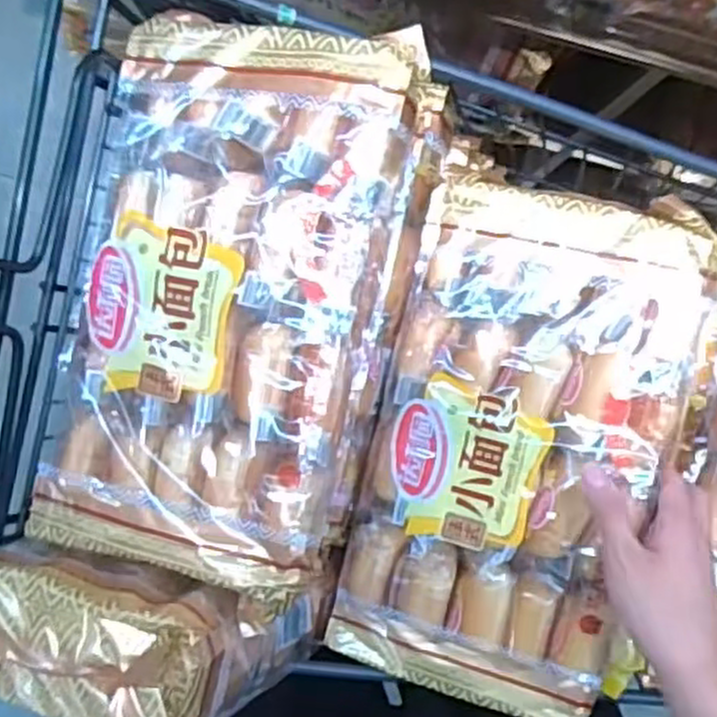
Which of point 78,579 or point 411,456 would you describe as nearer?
point 78,579

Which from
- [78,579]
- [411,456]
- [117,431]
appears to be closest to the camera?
[78,579]

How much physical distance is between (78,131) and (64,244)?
71 mm

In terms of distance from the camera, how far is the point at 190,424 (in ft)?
1.565

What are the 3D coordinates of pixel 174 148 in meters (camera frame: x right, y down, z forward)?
(-0.115, -0.131, 0.491)

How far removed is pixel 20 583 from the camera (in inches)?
17.07

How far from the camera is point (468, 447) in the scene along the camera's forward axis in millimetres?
520

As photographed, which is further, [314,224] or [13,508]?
[13,508]

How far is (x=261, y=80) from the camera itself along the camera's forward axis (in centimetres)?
48.0

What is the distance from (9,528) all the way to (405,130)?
369mm

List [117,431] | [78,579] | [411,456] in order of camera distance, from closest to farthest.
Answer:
1. [78,579]
2. [117,431]
3. [411,456]

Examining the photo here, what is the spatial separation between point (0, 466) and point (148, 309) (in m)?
0.145

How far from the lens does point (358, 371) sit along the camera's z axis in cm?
51.2

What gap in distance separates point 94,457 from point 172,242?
14.8 cm

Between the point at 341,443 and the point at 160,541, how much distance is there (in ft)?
0.419

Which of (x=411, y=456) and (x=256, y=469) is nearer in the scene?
(x=256, y=469)

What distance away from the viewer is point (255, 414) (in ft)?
1.553

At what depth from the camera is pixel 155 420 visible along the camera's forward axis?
1.582 ft

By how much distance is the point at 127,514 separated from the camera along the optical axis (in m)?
0.473

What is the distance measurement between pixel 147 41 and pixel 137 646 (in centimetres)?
36.8

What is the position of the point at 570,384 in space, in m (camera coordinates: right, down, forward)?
(0.140, 0.018, 0.510)

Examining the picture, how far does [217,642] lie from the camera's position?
42.0 cm

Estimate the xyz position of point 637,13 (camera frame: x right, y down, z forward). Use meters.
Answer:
(0.198, -0.243, 0.567)
